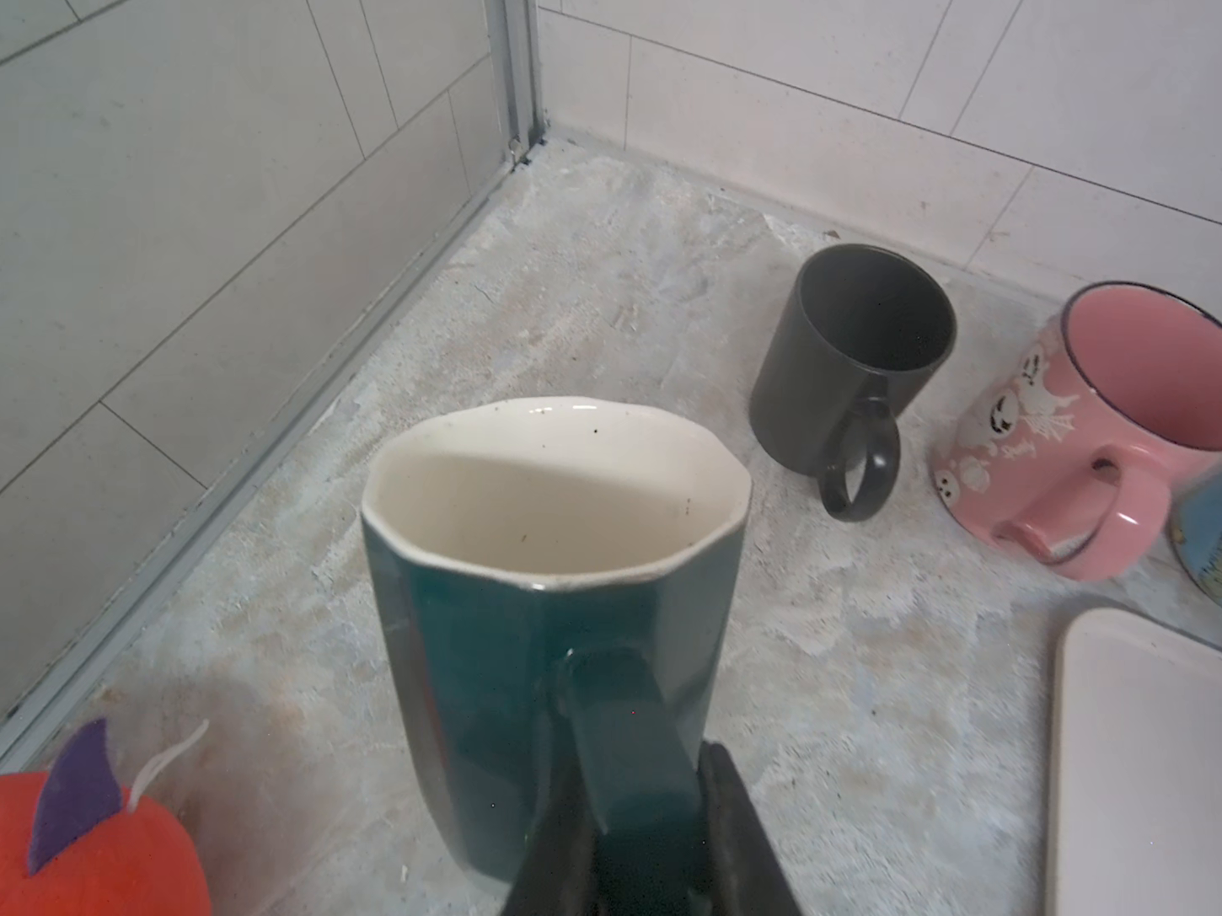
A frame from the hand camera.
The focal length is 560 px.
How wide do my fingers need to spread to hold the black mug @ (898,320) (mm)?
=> It measures about 73 mm.
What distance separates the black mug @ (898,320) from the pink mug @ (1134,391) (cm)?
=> 11.6 cm or so.
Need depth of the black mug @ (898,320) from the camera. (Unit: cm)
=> Around 30.5 cm.
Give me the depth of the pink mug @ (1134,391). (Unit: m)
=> The camera is 0.282 m from the pink mug @ (1134,391).
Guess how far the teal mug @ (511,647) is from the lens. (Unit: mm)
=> The depth is 96 mm.
